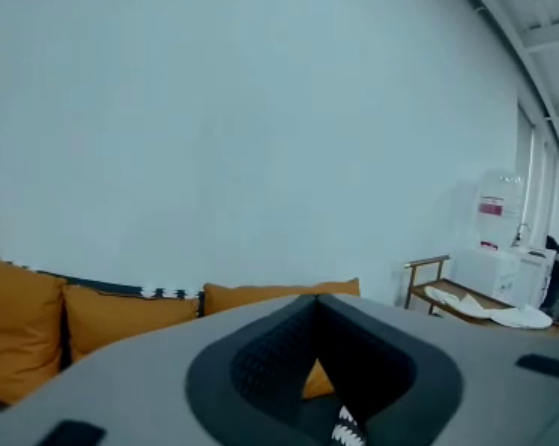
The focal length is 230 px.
Tell me which of the spot at pixel (392, 257) and the spot at pixel (257, 92) sits nearer to the lens. Use a full sentence.
Answer:
Of the spot at pixel (392, 257) and the spot at pixel (257, 92), nearest the camera position is the spot at pixel (257, 92).
Tell me which of the spot at pixel (394, 131) and the spot at pixel (468, 173) sits nearer to the lens. Use a full sentence.
Answer:
Of the spot at pixel (394, 131) and the spot at pixel (468, 173), nearest the camera position is the spot at pixel (394, 131).
Tell me which of the spot at pixel (403, 153) and the spot at pixel (248, 27) sits nearer to the lens. Use a full sentence.
Answer:
Of the spot at pixel (403, 153) and the spot at pixel (248, 27), nearest the camera position is the spot at pixel (248, 27).
